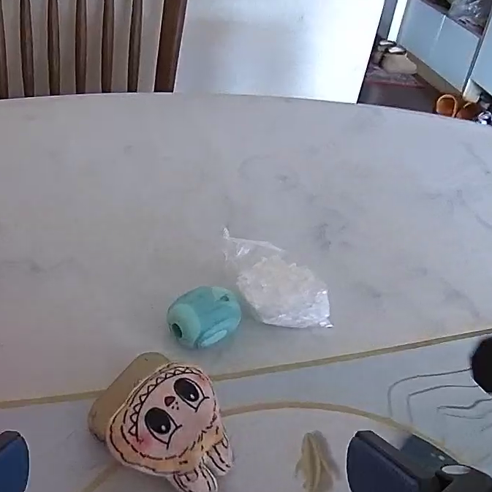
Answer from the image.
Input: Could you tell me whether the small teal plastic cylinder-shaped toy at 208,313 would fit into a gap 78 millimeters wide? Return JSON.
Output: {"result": true}
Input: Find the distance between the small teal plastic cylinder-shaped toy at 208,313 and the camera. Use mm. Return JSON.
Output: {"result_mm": 275}
